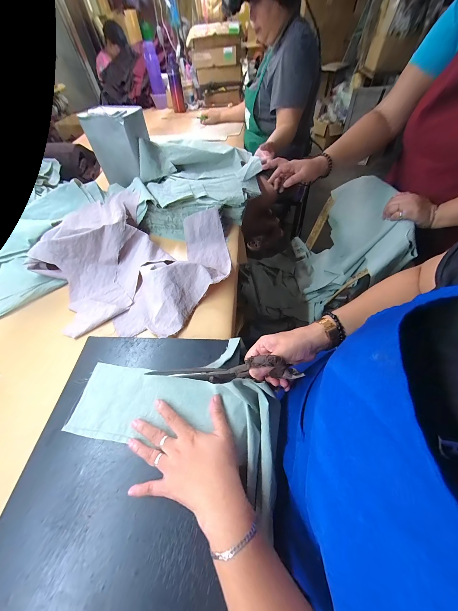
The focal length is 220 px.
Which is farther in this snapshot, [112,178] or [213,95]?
[213,95]

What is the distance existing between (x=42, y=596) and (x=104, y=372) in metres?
0.243

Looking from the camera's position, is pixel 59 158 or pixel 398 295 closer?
pixel 398 295

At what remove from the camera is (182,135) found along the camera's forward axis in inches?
46.17

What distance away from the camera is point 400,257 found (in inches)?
20.89

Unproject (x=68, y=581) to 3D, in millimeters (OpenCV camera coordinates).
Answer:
(-177, 304, 237)

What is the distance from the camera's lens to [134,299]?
49.4 centimetres

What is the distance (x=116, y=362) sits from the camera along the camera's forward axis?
383 mm

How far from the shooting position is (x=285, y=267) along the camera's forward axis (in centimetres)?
96.7

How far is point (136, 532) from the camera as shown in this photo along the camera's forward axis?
0.258 meters

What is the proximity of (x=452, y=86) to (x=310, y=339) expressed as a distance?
1.939 ft

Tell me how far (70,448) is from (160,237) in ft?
1.684

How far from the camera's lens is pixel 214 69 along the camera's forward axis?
1218 mm

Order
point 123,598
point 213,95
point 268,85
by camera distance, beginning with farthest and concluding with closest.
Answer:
point 213,95, point 268,85, point 123,598

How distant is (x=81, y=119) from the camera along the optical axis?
1.913ft

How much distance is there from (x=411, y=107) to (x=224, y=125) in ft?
2.675

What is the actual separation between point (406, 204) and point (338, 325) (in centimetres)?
46.6

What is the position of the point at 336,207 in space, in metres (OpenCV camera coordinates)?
(0.396, -0.361, 0.792)

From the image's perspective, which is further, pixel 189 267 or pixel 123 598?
pixel 189 267

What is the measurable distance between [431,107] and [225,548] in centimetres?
81.6

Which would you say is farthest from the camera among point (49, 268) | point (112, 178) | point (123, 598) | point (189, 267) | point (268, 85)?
point (268, 85)

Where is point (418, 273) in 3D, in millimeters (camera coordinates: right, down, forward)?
(279, -48, 318)

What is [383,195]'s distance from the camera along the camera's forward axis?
2.269 ft
